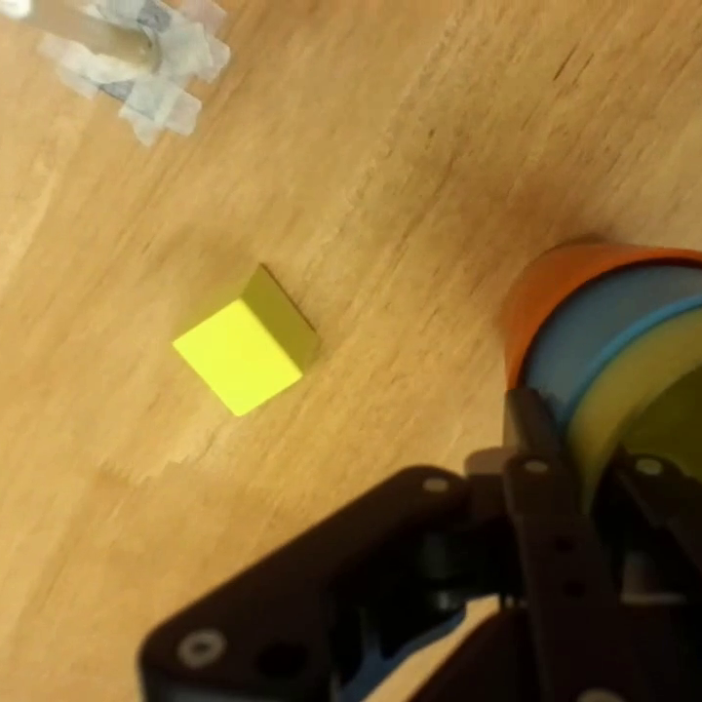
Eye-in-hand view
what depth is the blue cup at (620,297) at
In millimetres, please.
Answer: Around 169 millimetres
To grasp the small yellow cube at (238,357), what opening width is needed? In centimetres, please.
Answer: Around 4.1 centimetres
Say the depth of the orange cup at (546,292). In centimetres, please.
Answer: Around 20.2 centimetres
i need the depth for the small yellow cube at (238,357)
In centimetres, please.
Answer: Around 23.2 centimetres
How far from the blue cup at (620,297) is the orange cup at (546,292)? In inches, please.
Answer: Around 1.4 inches
